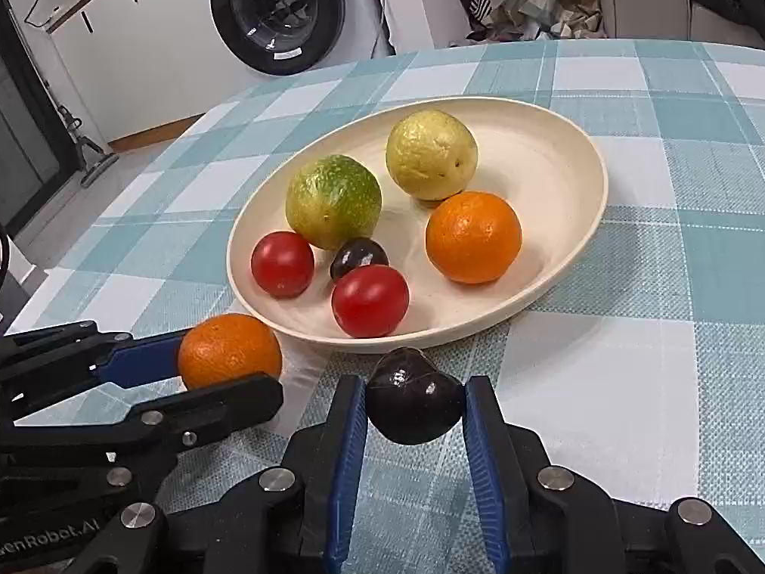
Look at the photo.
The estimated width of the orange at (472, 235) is 3.7 centimeters.
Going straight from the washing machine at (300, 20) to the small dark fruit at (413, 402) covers 144.8 centimeters.
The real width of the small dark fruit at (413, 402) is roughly 2.4 centimeters.
